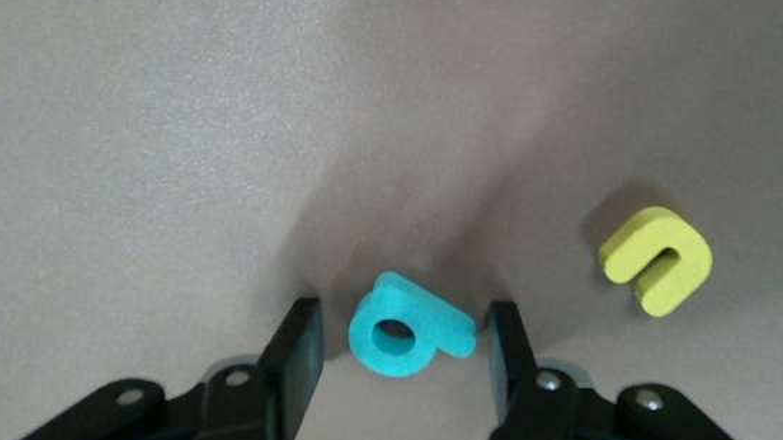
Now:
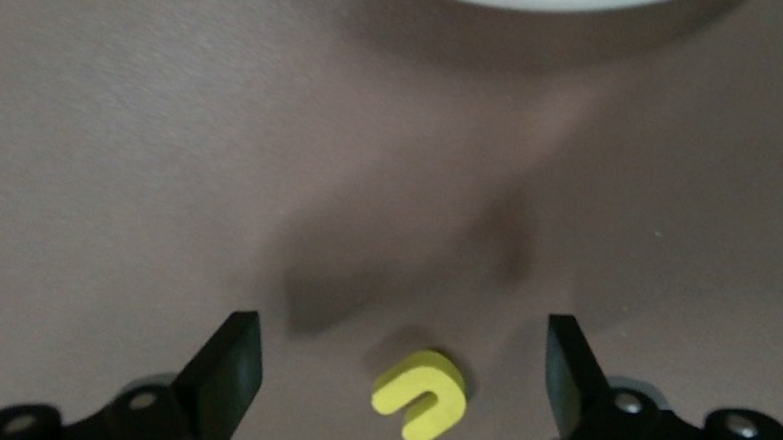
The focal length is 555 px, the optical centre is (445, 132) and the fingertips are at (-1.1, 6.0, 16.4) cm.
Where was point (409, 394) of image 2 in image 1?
[645, 254]
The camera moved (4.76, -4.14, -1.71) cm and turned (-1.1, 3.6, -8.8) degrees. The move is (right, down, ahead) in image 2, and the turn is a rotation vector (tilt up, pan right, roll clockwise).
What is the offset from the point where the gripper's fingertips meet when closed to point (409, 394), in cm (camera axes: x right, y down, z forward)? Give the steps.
Same point in image 1: (645, 254)
Lens distortion: small
Corrected for the turn = (645, 254) rotated by (1.1, -3.6, 8.8) degrees = (586, 266)
Parallax in x = 586 − 409 = 177 px
Pixels from centre = 586 − 445 = 141 px
Depth = (focal length × move right − pixels from centre × move ahead) ÷ parallax = (555 × 4.76 − 141 × (-1.71)) ÷ 177 = (2641.8 − (-241.11)) ÷ 177 = 2882.91 ÷ 177 = 16.3 cm
Right of the camera = (x − centre x) × depth ÷ focal length = (409 − 445) × 16.3 ÷ 555 = -1.1 cm
Down from the camera = (y − centre y) × depth ÷ focal length = (394 − 132) × 16.3 ÷ 555 = 7.7 cm
From the fingertips = (right, down, depth) − fingertips = (-1.1, 7.7, 16.3) − (-1.1, 6.0, 16.4) = (0.0, 1.7, -0.1) cm
Would the fingertips close on that exact spot? maybe
